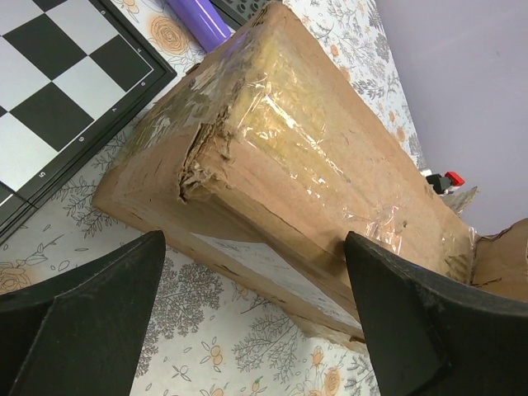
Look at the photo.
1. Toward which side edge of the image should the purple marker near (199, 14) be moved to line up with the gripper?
right
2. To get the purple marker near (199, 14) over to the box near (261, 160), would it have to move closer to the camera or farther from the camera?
closer
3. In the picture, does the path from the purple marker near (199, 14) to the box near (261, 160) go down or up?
down
